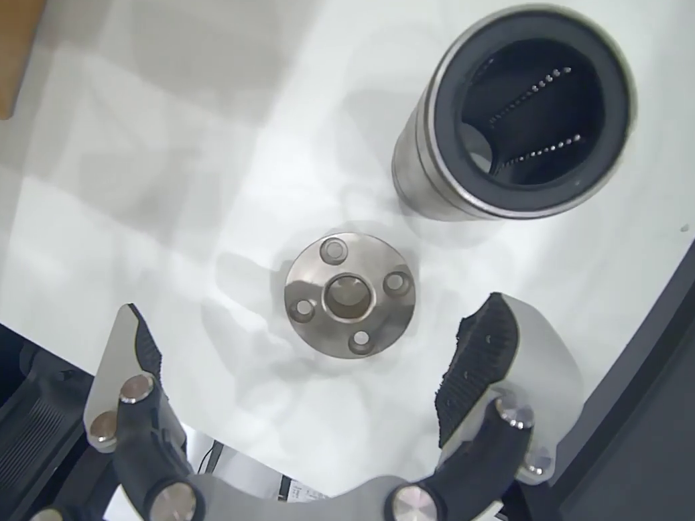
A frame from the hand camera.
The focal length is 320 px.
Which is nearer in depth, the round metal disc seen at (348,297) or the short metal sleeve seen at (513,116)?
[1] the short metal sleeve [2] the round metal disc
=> [1] the short metal sleeve
